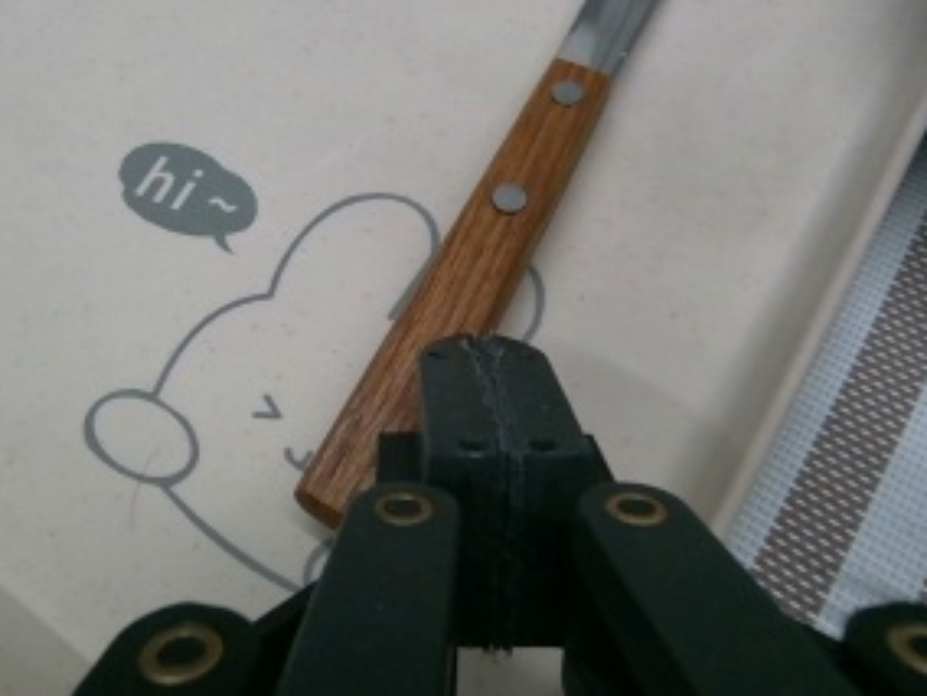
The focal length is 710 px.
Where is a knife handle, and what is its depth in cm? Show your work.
Location: (468, 282)
Opposite edges: (426, 275), (498, 319)
Apparent span = sqrt((498 - 426)^2 + (319 - 275)^2) = 84 px
True span: about 1.3 cm
Depth = focal length * true span / apparent span = 710 * 1.3 / 84 = 11.0 cm
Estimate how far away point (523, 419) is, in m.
0.08
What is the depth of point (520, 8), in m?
0.16
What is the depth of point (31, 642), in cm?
11.5
